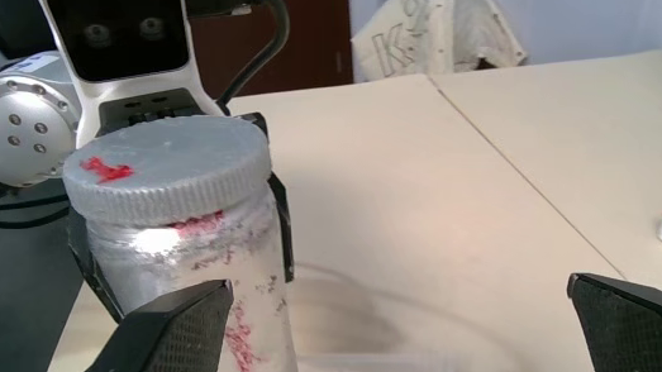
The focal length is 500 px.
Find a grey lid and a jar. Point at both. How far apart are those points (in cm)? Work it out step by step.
Grey lid: at (165, 172), depth ≈ 12.0 cm
Jar: at (174, 198), depth ≈ 11.7 cm
Offset across the image ≈ 0.7 cm
Depth offset = 12.0 − 11.7 = 0.3 cm
Straight-line distance = √(offset across the image² + depth offset²) = √(0.7² + 0.3²) = 0.8 cm
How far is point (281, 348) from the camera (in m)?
0.156
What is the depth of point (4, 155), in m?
0.268
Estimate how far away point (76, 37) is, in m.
0.167
